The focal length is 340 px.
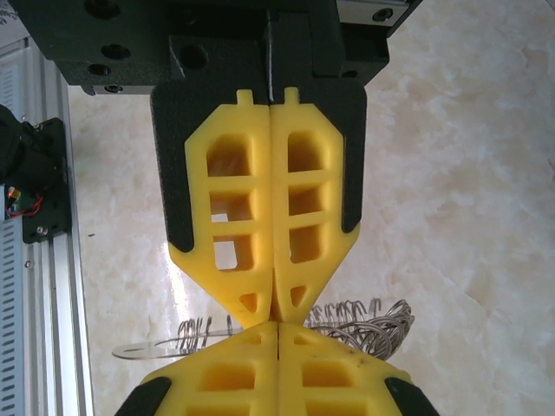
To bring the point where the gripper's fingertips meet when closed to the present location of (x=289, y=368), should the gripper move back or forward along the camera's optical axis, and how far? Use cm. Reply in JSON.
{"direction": "back", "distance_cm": 2.6}

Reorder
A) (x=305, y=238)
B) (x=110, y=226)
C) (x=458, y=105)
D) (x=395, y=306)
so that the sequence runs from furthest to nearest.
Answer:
(x=110, y=226) > (x=458, y=105) > (x=395, y=306) > (x=305, y=238)

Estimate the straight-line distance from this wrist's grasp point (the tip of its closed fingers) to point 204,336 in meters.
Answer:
0.333

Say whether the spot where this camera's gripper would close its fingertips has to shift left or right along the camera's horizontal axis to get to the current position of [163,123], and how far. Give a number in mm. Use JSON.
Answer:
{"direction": "left", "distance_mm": 25}

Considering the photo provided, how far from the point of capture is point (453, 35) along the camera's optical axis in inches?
18.17

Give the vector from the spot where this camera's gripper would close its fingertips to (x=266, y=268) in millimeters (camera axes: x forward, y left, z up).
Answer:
(-6, 3, 21)

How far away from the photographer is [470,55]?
447 millimetres

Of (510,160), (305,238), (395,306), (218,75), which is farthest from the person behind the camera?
(510,160)

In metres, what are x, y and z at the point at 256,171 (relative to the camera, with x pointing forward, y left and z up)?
(0.080, 0.005, 0.009)

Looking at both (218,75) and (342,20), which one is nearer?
(218,75)

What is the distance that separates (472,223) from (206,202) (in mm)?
383

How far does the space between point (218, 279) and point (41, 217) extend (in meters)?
0.511

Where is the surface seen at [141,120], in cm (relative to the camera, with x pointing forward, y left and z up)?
(51.5, 20.6, 13.9)

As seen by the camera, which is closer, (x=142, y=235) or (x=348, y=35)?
(x=348, y=35)

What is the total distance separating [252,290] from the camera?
88mm

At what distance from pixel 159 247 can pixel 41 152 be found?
0.240 metres

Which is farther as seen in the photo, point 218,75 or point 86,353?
point 86,353

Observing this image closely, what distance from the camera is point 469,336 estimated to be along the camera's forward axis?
0.346 metres

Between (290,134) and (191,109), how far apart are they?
0.077ft

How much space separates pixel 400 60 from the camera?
46.5 cm

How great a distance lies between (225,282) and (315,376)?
30 mm

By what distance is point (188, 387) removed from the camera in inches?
2.39

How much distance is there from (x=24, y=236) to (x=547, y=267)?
25.67 inches

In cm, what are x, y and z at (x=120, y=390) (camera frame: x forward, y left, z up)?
(39.4, 18.3, -20.9)

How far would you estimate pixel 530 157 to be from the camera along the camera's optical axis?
0.391 metres

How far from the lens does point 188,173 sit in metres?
0.075

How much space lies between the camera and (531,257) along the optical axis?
0.358m
